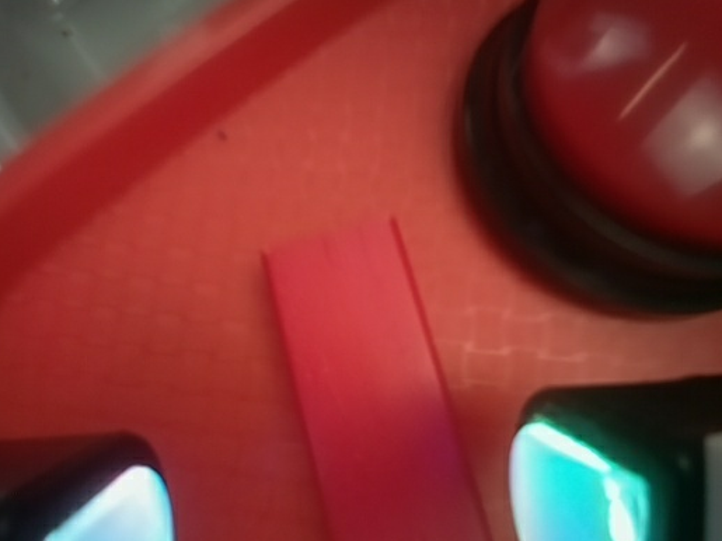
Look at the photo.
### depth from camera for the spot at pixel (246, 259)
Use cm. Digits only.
10.8

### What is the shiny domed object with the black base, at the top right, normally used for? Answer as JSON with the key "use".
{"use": "being pressed as a push button"}

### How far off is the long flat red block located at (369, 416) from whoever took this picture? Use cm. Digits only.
8.7

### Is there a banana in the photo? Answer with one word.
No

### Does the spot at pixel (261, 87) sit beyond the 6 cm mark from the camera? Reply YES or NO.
YES.

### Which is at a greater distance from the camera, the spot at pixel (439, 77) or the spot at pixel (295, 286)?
spot at pixel (439, 77)

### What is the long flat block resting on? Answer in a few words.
A red textured surface

